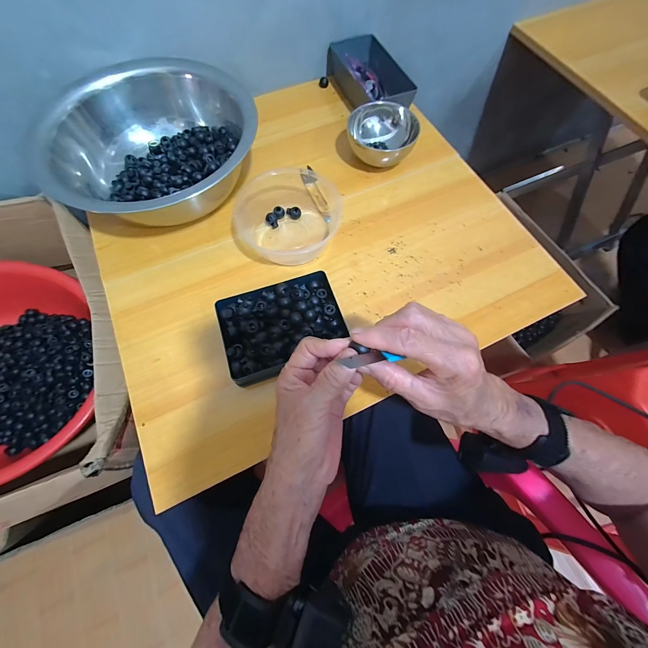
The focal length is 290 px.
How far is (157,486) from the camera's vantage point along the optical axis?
1.003 ft

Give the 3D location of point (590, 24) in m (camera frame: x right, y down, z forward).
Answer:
(0.664, -0.749, 0.723)

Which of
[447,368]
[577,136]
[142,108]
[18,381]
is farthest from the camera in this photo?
[577,136]

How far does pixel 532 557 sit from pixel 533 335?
63.9 centimetres

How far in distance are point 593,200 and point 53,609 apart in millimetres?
2189

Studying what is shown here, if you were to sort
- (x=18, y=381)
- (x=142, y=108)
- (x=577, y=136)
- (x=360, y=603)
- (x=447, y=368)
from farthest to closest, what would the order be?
(x=577, y=136)
(x=18, y=381)
(x=142, y=108)
(x=360, y=603)
(x=447, y=368)

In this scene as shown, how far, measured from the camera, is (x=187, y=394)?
0.343 meters

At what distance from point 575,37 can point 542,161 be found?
1.882 feet

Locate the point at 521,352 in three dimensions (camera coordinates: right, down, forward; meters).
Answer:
(0.460, 0.067, 0.673)

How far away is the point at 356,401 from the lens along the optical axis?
34.8 centimetres

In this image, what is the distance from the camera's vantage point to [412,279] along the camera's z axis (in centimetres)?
40.9

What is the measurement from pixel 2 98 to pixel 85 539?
938mm

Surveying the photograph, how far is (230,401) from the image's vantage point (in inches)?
13.38

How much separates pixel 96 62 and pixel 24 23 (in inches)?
2.85

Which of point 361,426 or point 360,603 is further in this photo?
point 361,426

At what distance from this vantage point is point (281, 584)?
0.224 metres

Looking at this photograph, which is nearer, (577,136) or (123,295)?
(123,295)

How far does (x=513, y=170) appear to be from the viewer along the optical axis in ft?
4.225

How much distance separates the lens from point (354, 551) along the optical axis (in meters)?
0.341

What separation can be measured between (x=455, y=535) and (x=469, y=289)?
0.988 ft

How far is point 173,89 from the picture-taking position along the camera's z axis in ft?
1.302

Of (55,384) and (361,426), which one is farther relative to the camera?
(55,384)

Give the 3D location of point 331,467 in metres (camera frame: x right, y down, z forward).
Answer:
(0.006, 0.120, 0.244)
